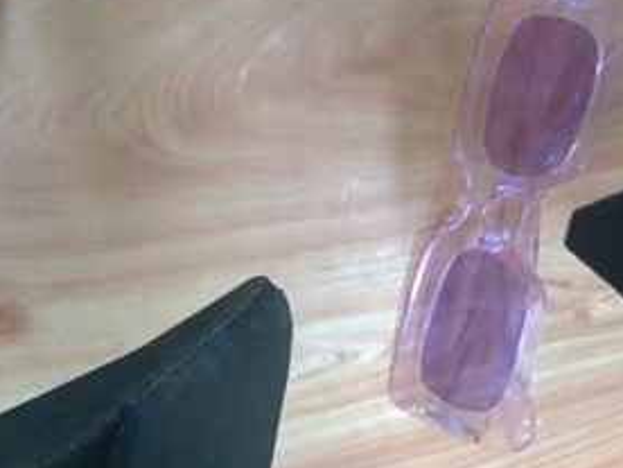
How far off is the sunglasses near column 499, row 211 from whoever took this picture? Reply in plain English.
The camera sees the sunglasses near column 499, row 211 at a depth of 0.318 m.
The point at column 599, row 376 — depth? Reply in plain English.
The estimated depth of the point at column 599, row 376 from the camera is 0.343 m.
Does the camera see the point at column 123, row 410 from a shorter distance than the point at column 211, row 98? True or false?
true
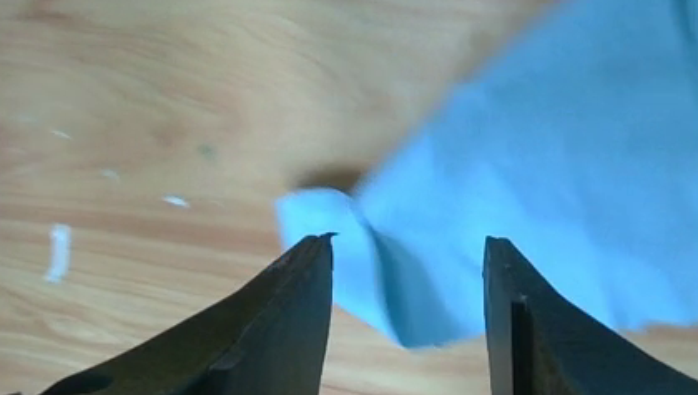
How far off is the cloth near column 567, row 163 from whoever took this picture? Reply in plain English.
The camera sees the cloth near column 567, row 163 at a depth of 0.162 m.
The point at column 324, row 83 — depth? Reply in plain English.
The estimated depth of the point at column 324, row 83 from the camera is 0.188 m.
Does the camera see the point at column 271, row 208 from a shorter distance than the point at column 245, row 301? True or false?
false
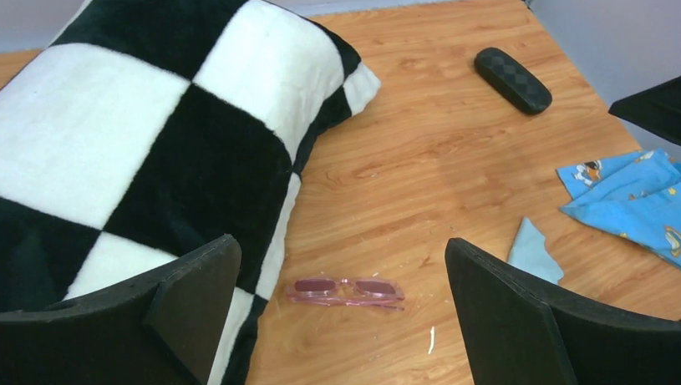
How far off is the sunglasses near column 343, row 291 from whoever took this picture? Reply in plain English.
The camera sees the sunglasses near column 343, row 291 at a depth of 0.460 m.
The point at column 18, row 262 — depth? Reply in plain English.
The estimated depth of the point at column 18, row 262 from the camera is 0.249 m.
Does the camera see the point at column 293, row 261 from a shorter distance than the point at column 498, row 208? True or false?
true
